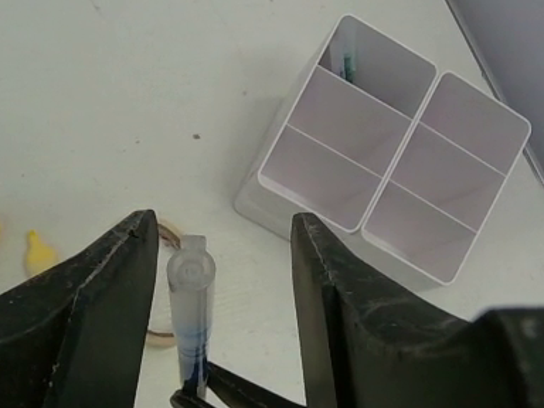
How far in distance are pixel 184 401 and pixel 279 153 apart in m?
0.289

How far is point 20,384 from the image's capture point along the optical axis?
0.060 m

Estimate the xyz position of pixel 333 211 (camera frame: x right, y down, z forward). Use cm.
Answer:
(5.2, 0.6, 48.4)

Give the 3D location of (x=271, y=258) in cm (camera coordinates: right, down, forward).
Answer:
(-0.1, 4.8, 50.1)

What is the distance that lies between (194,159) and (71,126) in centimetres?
11.2

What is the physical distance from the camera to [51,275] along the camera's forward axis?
97mm

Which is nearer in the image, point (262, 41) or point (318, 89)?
point (318, 89)

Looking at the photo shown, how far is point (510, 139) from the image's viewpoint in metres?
0.489

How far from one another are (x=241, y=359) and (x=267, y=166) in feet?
0.526

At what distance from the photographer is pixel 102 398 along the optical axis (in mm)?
94

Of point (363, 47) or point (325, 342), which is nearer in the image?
point (325, 342)

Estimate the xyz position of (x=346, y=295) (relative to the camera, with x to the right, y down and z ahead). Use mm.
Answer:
(11, 14, 89)

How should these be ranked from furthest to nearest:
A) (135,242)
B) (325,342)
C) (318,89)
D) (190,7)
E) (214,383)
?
(190,7) → (318,89) → (214,383) → (135,242) → (325,342)

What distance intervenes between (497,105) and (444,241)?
4.93 inches

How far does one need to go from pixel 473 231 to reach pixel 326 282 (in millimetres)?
412

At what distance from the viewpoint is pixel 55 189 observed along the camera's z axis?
1.475ft

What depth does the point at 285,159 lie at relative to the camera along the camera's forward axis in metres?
0.470

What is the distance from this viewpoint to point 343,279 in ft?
0.318

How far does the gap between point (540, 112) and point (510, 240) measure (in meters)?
0.190

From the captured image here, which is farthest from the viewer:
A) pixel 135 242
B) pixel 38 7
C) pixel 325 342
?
pixel 38 7

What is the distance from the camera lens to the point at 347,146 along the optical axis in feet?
1.624

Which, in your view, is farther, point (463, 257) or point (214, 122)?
point (214, 122)

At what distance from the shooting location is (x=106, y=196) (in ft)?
1.519
